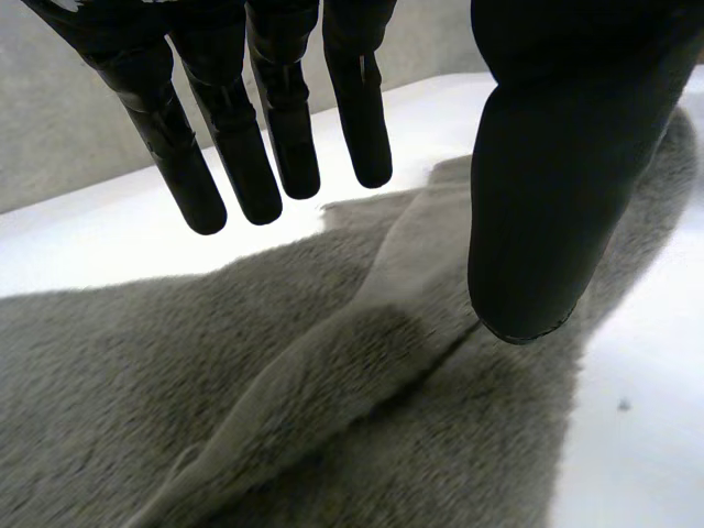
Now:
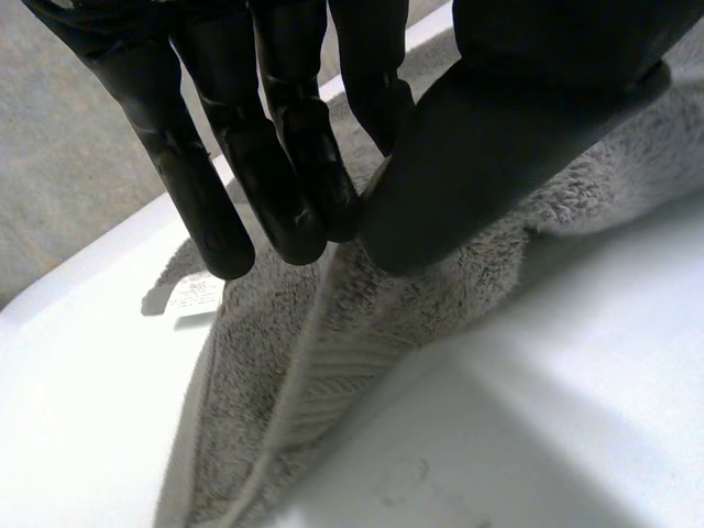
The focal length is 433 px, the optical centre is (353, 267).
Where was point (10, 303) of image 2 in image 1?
out of view
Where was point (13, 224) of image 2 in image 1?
out of view
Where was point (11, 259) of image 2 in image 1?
out of view
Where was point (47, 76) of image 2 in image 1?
out of view
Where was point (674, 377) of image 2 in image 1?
out of view
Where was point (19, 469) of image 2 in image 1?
out of view
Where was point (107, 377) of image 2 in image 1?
out of view
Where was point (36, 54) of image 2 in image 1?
out of view
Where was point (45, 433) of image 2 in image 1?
out of view
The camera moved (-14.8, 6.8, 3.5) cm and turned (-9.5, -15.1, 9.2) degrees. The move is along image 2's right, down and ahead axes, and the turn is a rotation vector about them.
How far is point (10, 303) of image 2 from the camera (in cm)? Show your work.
Match in image 1: out of view, so can't triangulate
Depth ~ 55.0 cm
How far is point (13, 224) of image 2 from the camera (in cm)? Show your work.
Match in image 1: out of view, so can't triangulate
Depth ~ 54.1 cm
